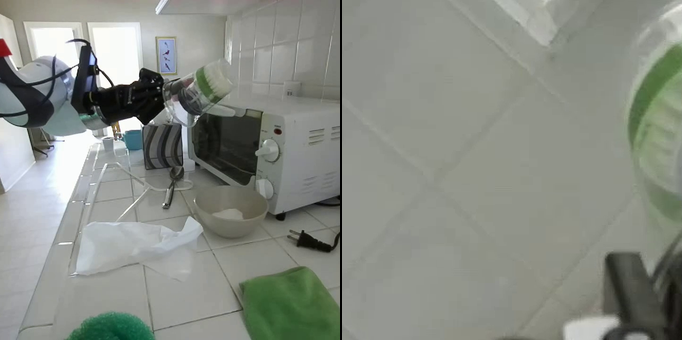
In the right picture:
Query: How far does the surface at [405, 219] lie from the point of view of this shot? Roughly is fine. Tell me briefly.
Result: The camera is 52cm from the surface at [405, 219].
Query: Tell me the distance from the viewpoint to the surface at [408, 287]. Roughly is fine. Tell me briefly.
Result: Estimated at 51cm.
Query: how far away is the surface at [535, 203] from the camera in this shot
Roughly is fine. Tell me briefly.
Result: Looks like 55cm.
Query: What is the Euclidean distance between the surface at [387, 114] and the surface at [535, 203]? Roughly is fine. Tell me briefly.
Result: The distance is about 12cm.
